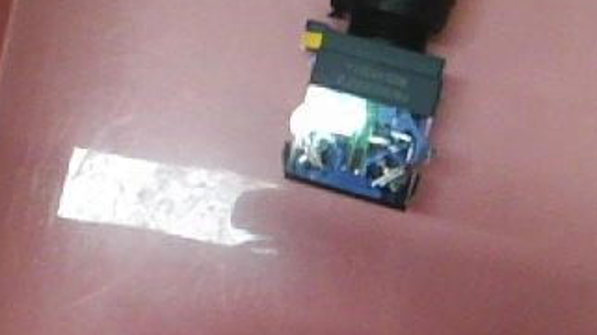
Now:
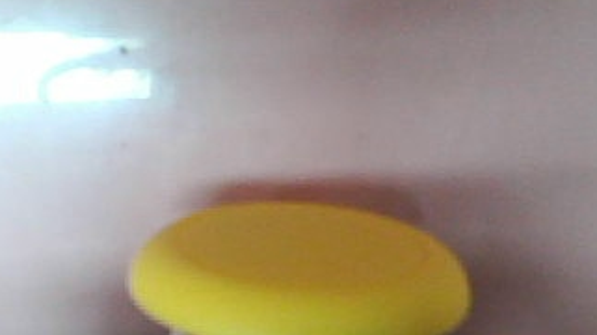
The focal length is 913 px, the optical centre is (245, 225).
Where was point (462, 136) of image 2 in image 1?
out of view
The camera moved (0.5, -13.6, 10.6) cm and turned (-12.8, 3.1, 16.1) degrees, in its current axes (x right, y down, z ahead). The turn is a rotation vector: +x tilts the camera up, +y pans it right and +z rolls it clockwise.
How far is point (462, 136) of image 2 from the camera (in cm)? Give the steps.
Match in image 1: out of view, so can't triangulate
Depth ≈ 12.9 cm
